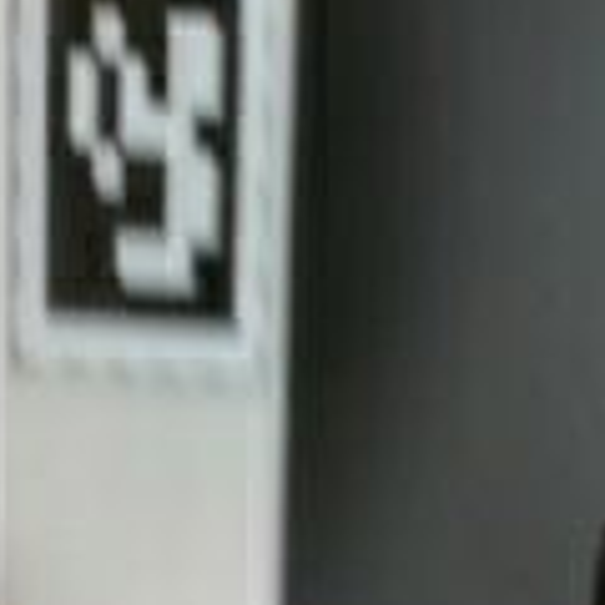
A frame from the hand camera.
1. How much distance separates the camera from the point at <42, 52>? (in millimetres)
78 millimetres
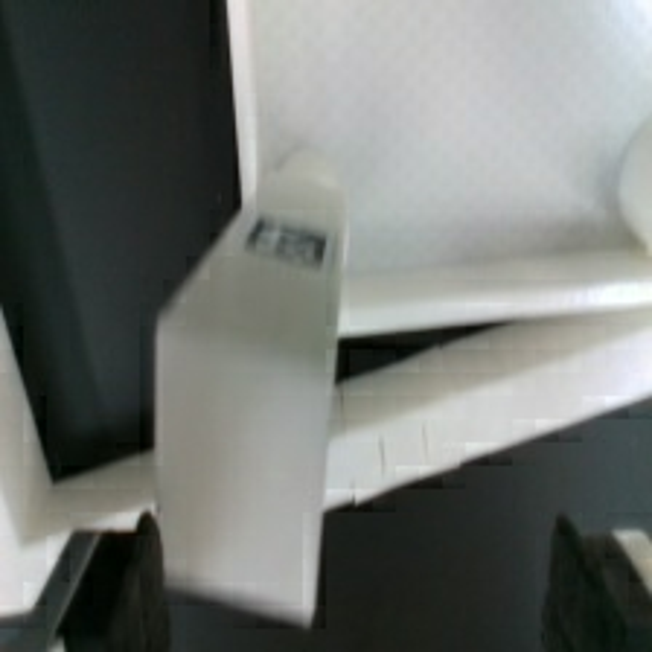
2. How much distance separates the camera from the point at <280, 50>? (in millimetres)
196 millimetres
